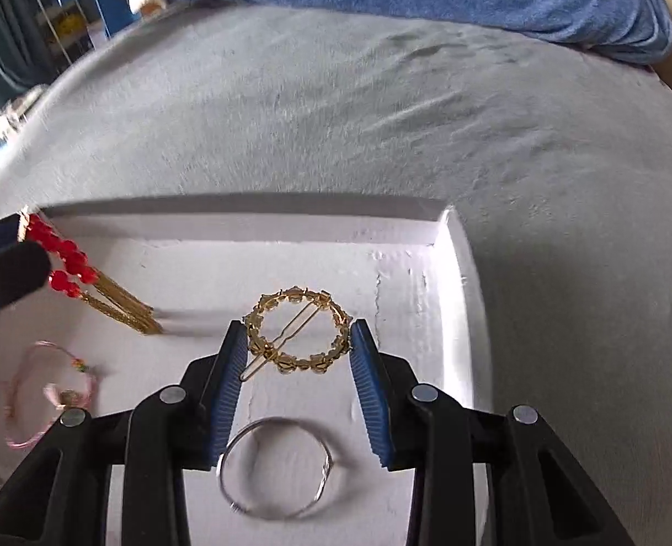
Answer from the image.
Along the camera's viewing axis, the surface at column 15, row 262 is 70 millimetres out.
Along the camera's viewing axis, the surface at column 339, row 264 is 183 millimetres out.
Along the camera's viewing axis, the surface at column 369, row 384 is 90 millimetres out.
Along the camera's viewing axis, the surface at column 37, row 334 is 160 millimetres out.
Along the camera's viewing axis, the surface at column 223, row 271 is 184 millimetres out.
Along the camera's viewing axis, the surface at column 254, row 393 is 147 millimetres out.
